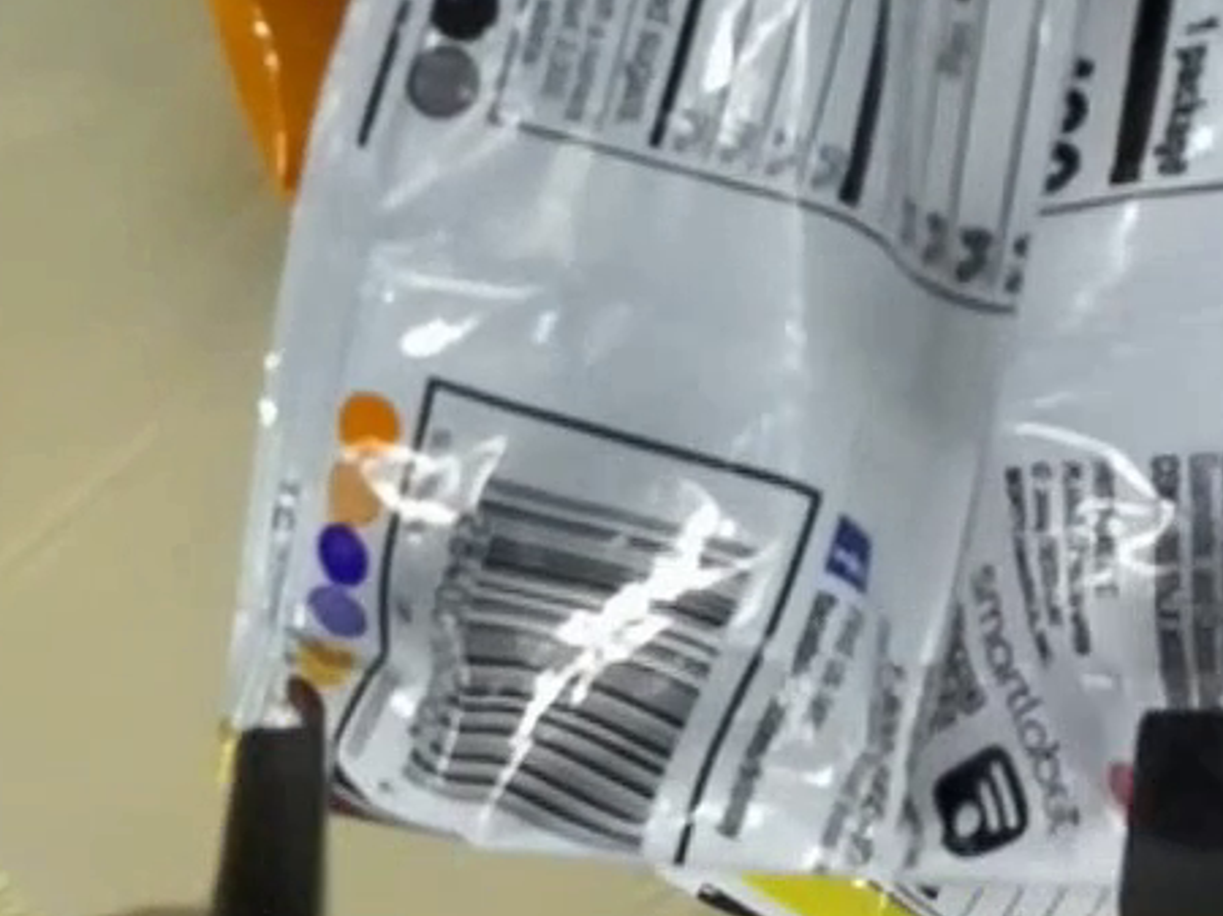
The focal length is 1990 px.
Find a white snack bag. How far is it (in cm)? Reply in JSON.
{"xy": [694, 82], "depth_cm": 16.6}
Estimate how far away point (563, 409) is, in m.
0.173
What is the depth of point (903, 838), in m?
0.187
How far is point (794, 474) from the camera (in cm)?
17.5
